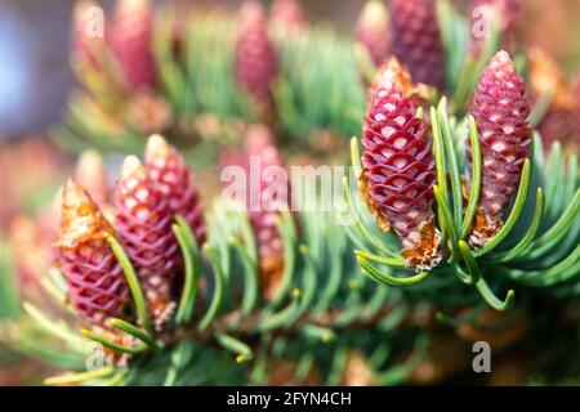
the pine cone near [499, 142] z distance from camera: 14.6 centimetres
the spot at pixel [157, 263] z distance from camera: 15.8 centimetres
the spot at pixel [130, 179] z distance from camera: 15.8 centimetres
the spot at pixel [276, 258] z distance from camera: 17.2 centimetres
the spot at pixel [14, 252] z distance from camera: 21.2 centimetres
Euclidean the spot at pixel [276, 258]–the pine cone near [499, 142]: 4.3 centimetres
